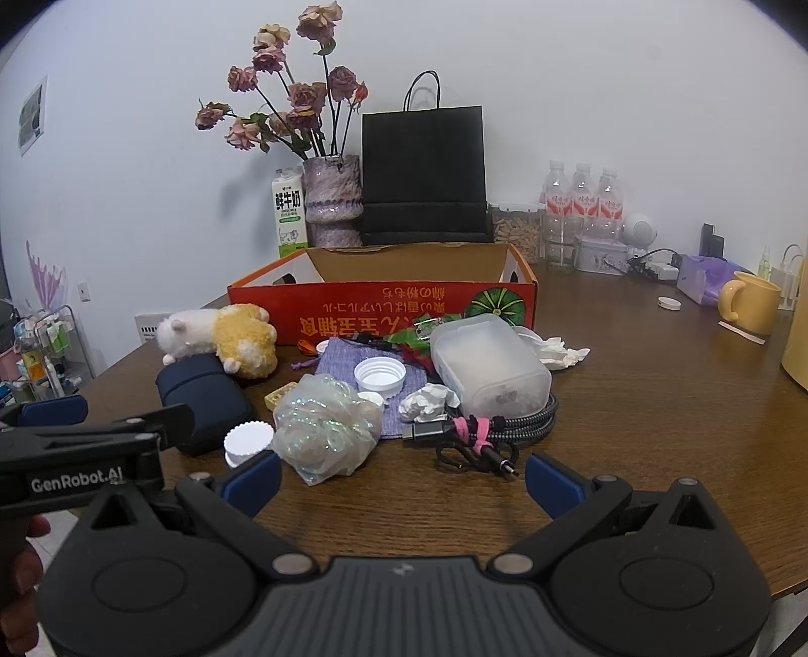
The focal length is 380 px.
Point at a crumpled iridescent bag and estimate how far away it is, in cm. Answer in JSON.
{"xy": [323, 430], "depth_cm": 20.2}
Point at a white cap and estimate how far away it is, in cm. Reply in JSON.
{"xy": [248, 442], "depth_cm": 23.2}
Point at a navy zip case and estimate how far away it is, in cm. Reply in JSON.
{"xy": [202, 400], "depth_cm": 26.1}
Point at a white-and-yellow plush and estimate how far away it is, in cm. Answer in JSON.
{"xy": [222, 336], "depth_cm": 31.4}
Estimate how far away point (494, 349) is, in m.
0.265
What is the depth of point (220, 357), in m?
0.308
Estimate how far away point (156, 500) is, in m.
0.073
